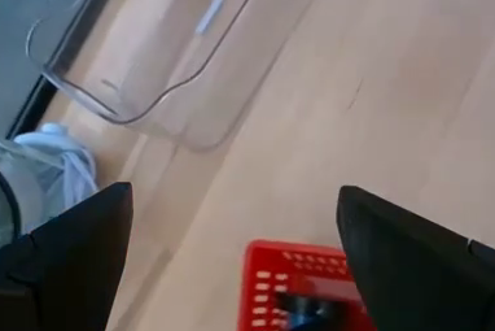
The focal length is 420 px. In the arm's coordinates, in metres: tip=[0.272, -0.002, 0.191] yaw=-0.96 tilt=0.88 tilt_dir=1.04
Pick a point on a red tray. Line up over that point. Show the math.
Red tray: at (306, 300)
Going straight down, the gripper lands at: (349, 272)
Gap right in the picture ≈ -0.020 m
Gap up in the picture ≈ -0.019 m
Picture right, in the arm's axes = (cos(yaw), sin(yaw)) = (cos(-0.96), sin(-0.96)) = (0.574, -0.819)
Picture up, in the arm's axes = (-sin(yaw), cos(yaw)) = (0.819, 0.574)
Move = gap right * picture right + gap up * picture up = -0.020 * (0.574, -0.819) + (-0.019) * (0.819, 0.574) = (-0.027, 0.005) m
New position = tip + move = (0.272, -0.002) + (-0.027, 0.005) = (0.245, 0.003) m
Distance to move = sqrt((-0.027)^2 + 0.005^2) = 0.027 m
Already lined up (within 0.02 m)? 0.027 >= 0.02, so no
